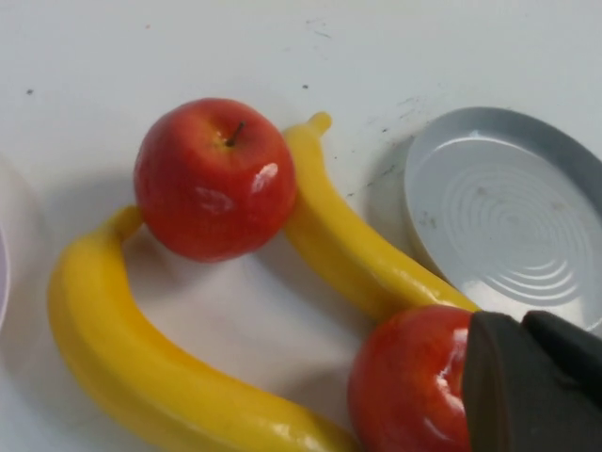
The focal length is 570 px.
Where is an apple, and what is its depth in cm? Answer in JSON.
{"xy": [216, 184], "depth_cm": 25.6}
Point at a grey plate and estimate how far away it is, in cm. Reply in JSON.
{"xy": [504, 190], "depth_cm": 39.2}
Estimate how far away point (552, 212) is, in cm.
39.2
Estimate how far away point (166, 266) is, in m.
0.306
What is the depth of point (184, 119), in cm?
26.9
